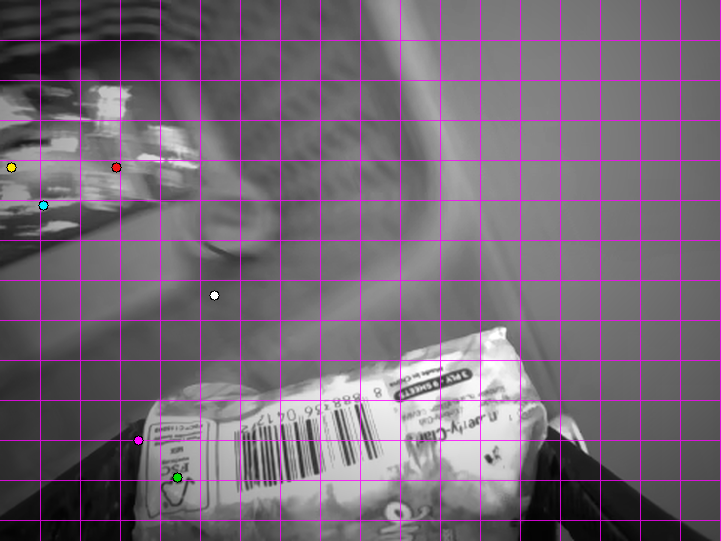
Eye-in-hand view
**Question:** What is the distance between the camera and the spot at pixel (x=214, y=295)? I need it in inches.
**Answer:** About 16.7 inches

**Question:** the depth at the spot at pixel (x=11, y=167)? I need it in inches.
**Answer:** About 14.7 inches

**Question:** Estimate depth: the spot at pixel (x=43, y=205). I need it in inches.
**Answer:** About 15.1 inches

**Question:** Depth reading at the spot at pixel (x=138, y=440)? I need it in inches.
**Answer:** About 3.2 inches

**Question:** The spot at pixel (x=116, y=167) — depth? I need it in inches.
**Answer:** About 16.2 inches

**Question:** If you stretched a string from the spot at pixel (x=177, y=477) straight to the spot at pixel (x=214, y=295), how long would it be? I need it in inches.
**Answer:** About 14.1 inches

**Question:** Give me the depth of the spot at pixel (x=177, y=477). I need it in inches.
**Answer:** About 3.1 inches

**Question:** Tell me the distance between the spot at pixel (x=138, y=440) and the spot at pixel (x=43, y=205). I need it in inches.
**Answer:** About 15.1 inches

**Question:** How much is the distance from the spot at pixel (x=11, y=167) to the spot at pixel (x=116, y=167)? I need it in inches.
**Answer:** About 3.0 inches

